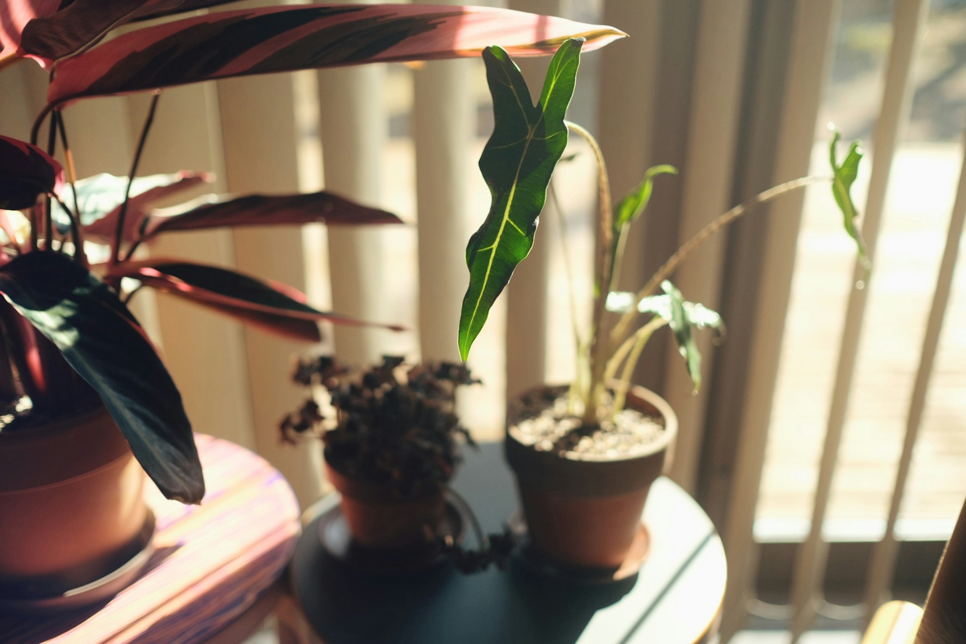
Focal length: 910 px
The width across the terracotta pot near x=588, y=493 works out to 0.125 meters.
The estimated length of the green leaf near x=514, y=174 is 0.163 meters.
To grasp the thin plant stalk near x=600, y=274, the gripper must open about 0.008 meters.
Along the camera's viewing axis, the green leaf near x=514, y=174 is 0.440 meters out.
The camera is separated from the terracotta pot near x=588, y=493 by 0.618 meters.
